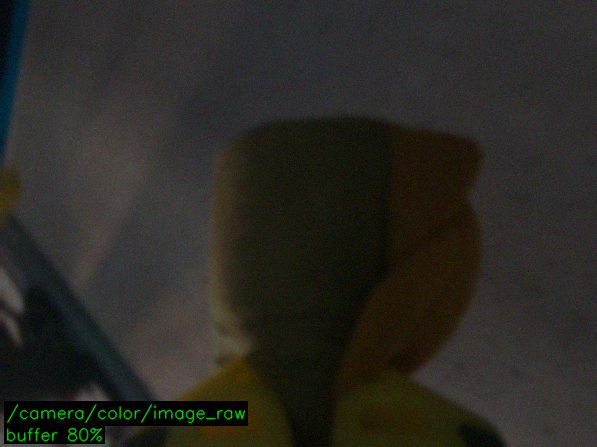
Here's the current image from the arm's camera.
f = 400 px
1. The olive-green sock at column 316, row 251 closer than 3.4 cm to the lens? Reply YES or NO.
NO
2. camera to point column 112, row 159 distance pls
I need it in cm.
34.7 cm
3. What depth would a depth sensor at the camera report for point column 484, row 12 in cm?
17.1 cm
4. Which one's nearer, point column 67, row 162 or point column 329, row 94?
Point column 329, row 94
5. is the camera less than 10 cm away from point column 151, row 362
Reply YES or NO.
NO
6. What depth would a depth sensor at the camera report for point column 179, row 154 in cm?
29.3 cm
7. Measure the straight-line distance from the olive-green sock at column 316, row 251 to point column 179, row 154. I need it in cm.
23.7 cm
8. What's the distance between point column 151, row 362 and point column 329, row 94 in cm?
24.8 cm
